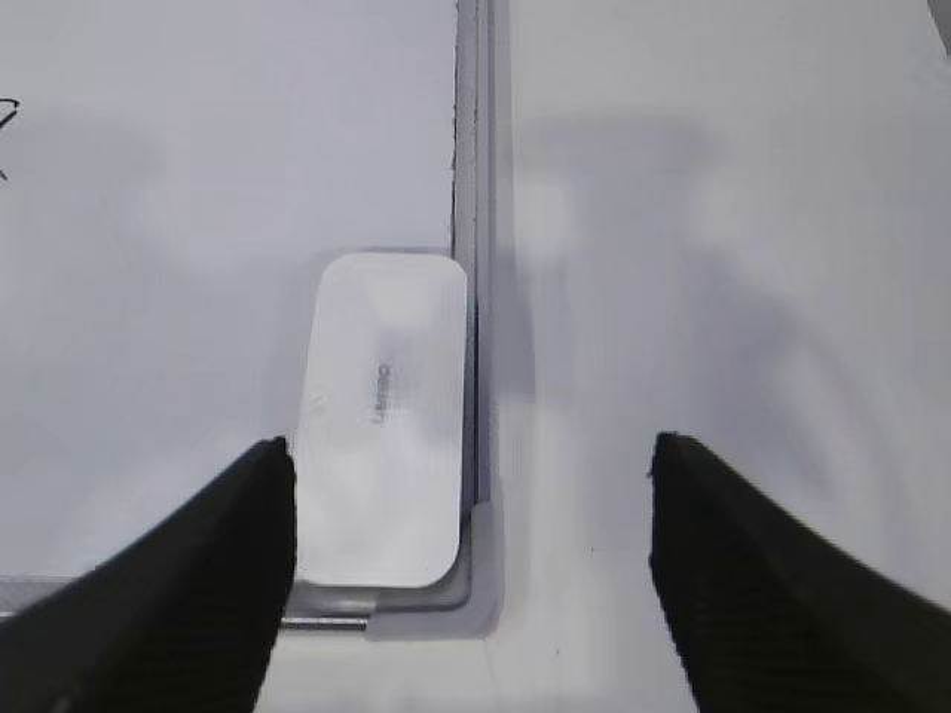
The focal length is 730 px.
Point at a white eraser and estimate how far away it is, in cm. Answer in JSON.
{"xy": [378, 438], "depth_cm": 26.6}
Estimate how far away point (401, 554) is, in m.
0.254
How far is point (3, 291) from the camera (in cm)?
32.5
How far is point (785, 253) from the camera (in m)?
0.353
